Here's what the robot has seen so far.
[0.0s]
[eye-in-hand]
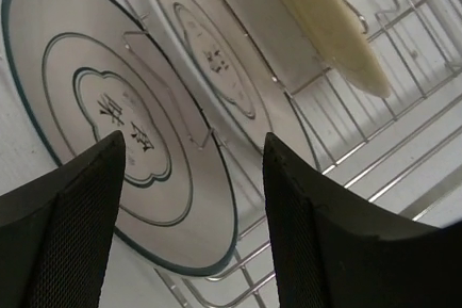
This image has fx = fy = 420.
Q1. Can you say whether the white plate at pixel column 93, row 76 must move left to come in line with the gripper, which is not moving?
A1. No

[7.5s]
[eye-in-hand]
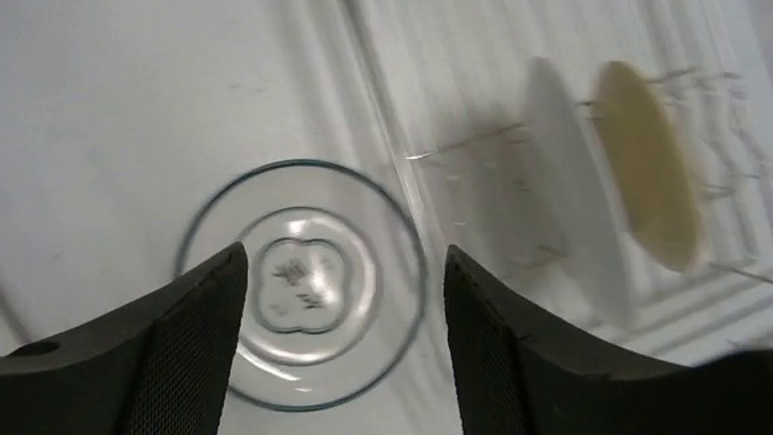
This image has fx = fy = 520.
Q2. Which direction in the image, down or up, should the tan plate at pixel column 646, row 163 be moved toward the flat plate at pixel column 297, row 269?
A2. Down

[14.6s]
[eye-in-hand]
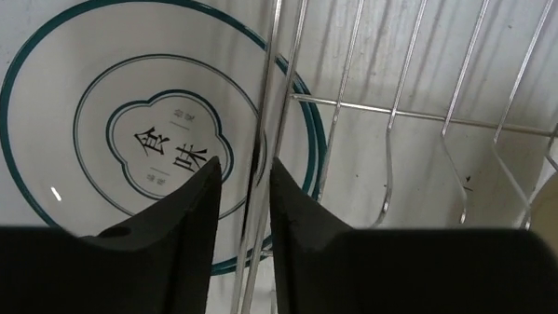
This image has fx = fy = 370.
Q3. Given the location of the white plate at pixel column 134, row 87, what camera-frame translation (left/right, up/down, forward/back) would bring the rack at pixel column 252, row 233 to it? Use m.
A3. 0.072 m left, 0.102 m up, 0.040 m back

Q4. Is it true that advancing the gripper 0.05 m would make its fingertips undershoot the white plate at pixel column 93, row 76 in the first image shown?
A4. Yes

